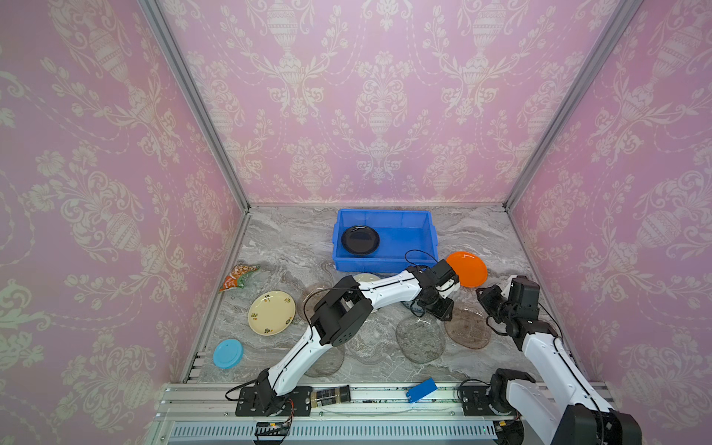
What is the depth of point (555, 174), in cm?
98.0
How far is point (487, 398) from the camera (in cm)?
74.9
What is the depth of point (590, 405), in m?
0.43
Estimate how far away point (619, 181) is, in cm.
74.5
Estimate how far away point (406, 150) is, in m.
1.05
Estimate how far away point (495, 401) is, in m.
0.68
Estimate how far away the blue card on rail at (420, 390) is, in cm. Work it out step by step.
Real span ≈ 8.9 cm
Endpoints: (406, 398), (435, 383)
Apparent span = sqrt((435 - 406)^2 + (398 - 383)^2) = 33 px
Focal length ≈ 280 px
Distance from the camera = focal length * real span / apparent span = 280 * 8.9 / 33 = 75.5 cm
